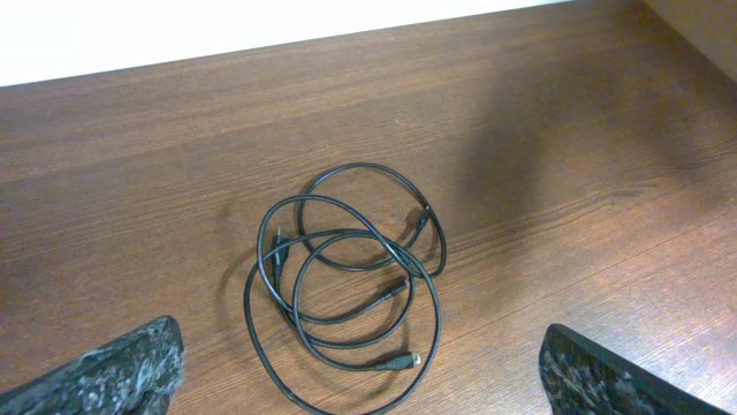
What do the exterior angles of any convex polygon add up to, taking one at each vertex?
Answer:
They add up to 360 degrees.
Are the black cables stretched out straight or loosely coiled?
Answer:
Loosely coiled
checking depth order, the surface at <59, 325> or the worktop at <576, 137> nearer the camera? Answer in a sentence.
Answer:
Comparing the surface at <59, 325> and the worktop at <576, 137>, the smaller distance from the camera belongs to the surface at <59, 325>.
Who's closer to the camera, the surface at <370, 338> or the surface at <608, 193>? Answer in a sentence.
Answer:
For the surface at <370, 338> versus the surface at <608, 193>, closer to the camera is the surface at <370, 338>.
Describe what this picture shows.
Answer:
Thin black cables with plugs on their ends lie in loose loops on a brown wood-grain surface, with two dark speckled gripper fingers at the bottom edge.
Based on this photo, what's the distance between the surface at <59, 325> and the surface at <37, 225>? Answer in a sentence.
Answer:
The 3D distance between the surface at <59, 325> and the surface at <37, 225> comes to 11.6 cm.
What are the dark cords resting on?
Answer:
They are resting on a brown wood-grain surface.
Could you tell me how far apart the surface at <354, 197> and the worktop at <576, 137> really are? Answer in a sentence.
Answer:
In the real scene, the surface at <354, 197> and the worktop at <576, 137> are separated by 37.4 cm, point to point.
